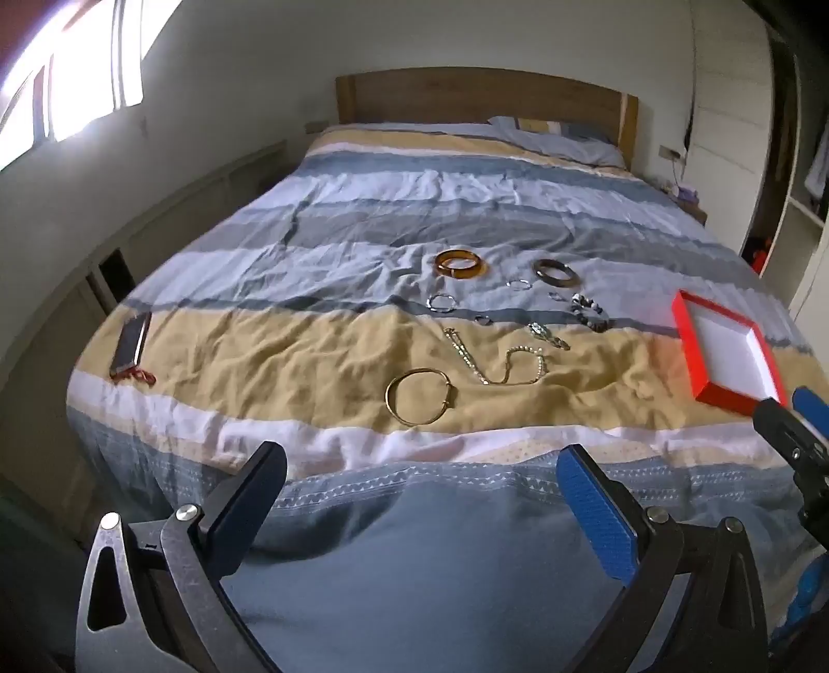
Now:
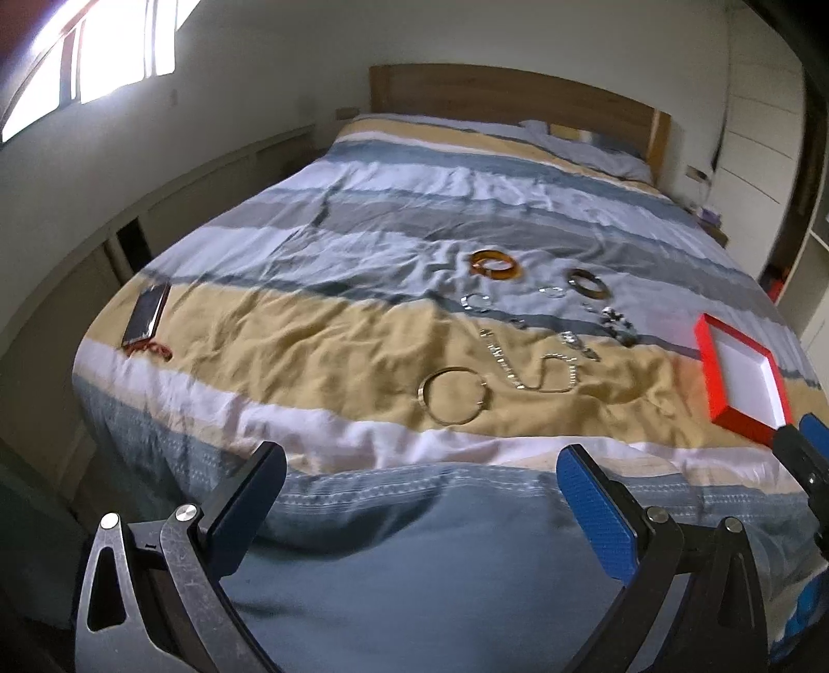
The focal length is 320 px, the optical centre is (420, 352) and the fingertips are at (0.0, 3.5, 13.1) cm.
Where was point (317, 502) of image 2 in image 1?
[287, 505]
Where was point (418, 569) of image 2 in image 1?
[383, 564]
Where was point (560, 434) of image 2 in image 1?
[526, 425]
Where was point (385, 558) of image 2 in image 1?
[351, 555]
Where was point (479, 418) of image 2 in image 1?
[444, 416]
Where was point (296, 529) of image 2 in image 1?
[269, 532]
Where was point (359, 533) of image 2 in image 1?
[326, 533]
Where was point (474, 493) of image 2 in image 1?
[433, 489]
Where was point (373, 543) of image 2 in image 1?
[341, 543]
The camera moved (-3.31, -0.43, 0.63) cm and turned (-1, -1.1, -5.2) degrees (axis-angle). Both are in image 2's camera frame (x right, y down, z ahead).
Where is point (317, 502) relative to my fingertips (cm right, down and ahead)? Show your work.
Same point in image 1: (287, 505)
Lens distortion: too large to triangulate
Depth by eye ~ 22.7 cm
Right of the camera ~ -8.3 cm
Down from the camera ~ 12.1 cm
Offset = (right, down, depth) - fingertips = (-8.3, 12.1, 22.7) - (0.0, 3.5, 13.1) = (-8.3, 8.6, 9.6) cm
If I closed now, would that point be between the fingertips? no
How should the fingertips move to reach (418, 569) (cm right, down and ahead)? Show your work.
Same point in image 1: (383, 564)
Lens distortion: too large to triangulate
Depth by eye ~ 18.9 cm
Right of the camera ~ -0.2 cm
Down from the camera ~ 15.4 cm
Offset = (right, down, depth) - fingertips = (-0.2, 15.4, 18.9) - (0.0, 3.5, 13.1) = (-0.2, 11.9, 5.8) cm
If I closed now, would that point be between the fingertips? no
